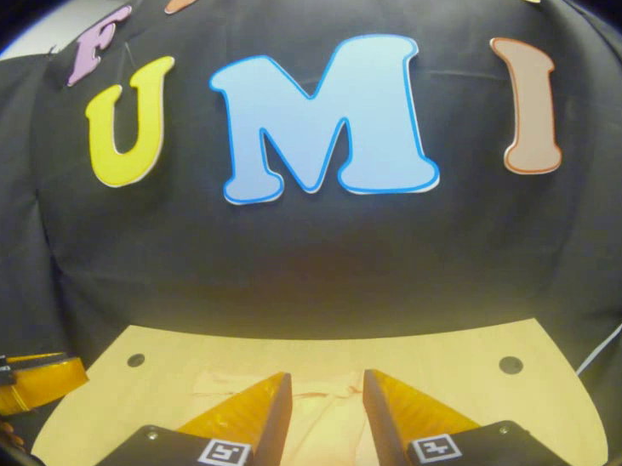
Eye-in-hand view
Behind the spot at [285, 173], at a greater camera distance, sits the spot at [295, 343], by 12.7 centimetres.
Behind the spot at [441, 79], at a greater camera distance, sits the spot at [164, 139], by 12.1 centimetres.
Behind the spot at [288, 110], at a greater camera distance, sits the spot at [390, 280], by 7.3 centimetres.
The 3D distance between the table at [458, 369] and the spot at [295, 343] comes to 35.6 centimetres.
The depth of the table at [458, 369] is 39.9 centimetres.
